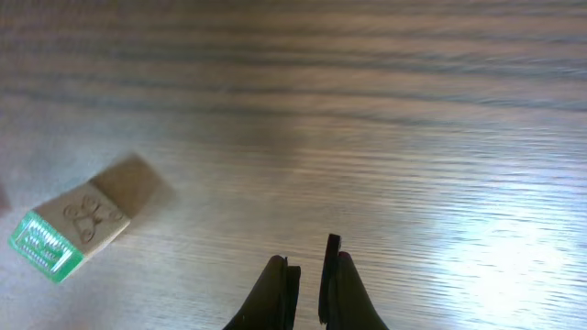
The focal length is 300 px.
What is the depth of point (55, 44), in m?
0.126
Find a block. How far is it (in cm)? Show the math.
Pixel: (64, 230)
Edge pixels: (42, 204), (93, 255)
Span in the image = sqrt((93 - 42)^2 + (255 - 204)^2) = 72 px
Physical span ≈ 3.1 cm
Distance = focal length * physical span / span in the image = 300 * 3.1 / 72 = 12.9 cm
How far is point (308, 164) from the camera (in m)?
0.125
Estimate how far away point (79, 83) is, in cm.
13.1
